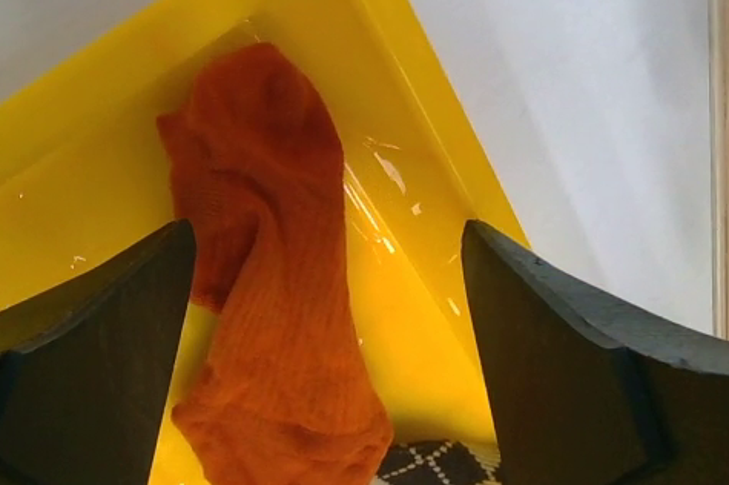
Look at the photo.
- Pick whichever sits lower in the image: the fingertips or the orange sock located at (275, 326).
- The orange sock located at (275, 326).
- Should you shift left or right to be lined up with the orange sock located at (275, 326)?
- Left.
